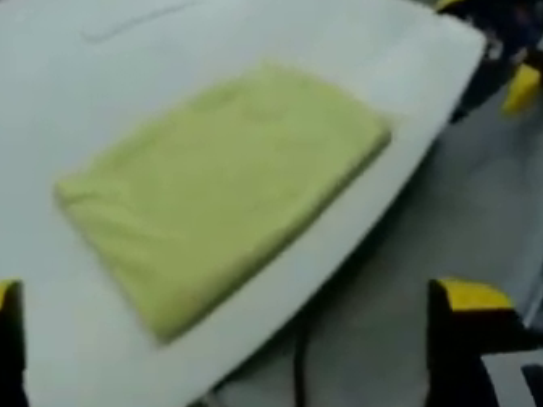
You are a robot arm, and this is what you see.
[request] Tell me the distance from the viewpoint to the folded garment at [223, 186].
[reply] 362 millimeters
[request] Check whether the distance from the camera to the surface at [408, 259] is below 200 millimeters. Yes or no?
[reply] no
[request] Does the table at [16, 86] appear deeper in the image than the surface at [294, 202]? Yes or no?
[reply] yes
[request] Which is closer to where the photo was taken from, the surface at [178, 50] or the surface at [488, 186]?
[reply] the surface at [488, 186]
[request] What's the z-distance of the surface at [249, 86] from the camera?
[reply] 468 millimeters
